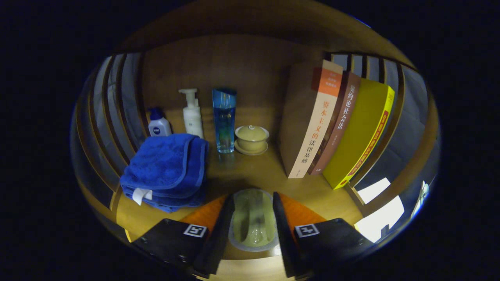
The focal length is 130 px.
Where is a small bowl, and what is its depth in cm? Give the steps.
Pixel: (252, 135)
Edges: (238, 138), (267, 138)
Span in pixels = 267 - 238 = 29 px
Physical span ≈ 7.5 cm
Depth = focal length * physical span / span in pixels = 130 * 7.5 / 29 = 33.6 cm
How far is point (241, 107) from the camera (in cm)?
35.4
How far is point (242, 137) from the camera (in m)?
0.324
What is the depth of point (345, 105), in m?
0.192
